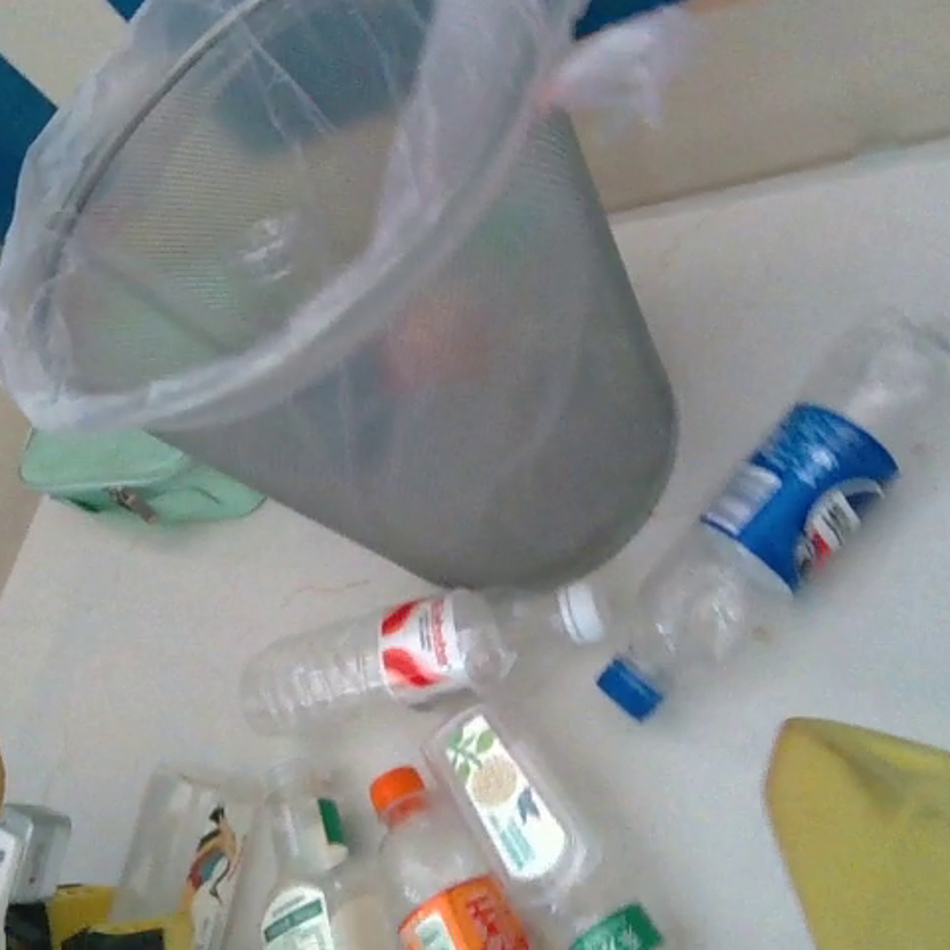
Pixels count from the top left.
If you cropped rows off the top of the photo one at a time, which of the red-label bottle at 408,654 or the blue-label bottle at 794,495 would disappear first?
The blue-label bottle.
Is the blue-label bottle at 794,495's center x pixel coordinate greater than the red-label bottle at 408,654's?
Yes.
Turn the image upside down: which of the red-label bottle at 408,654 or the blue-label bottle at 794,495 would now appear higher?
The red-label bottle.
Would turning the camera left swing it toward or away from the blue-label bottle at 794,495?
Away from.
